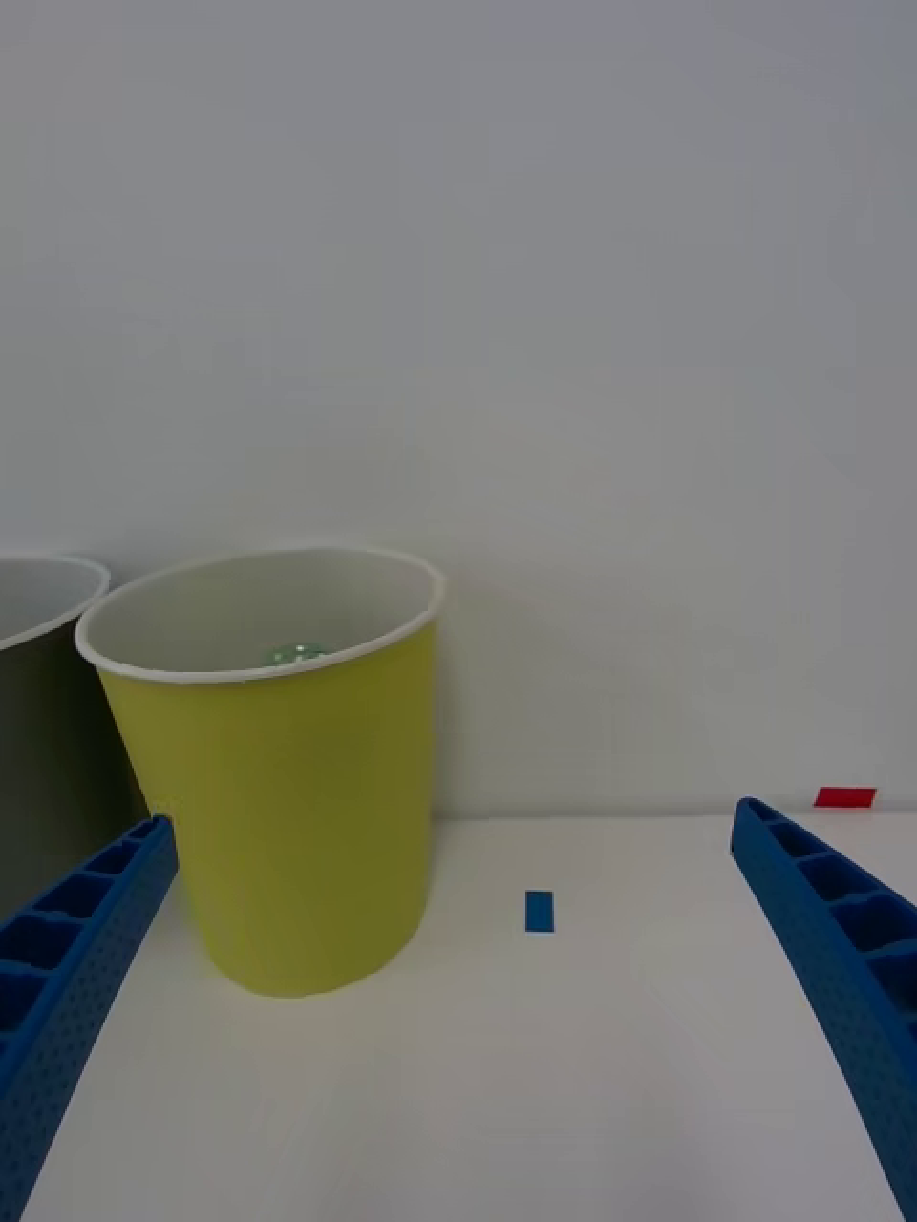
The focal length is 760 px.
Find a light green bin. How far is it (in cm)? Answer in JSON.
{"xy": [285, 839], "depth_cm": 39.5}
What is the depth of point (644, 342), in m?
0.465
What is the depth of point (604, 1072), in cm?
39.5
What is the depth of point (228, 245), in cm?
45.2
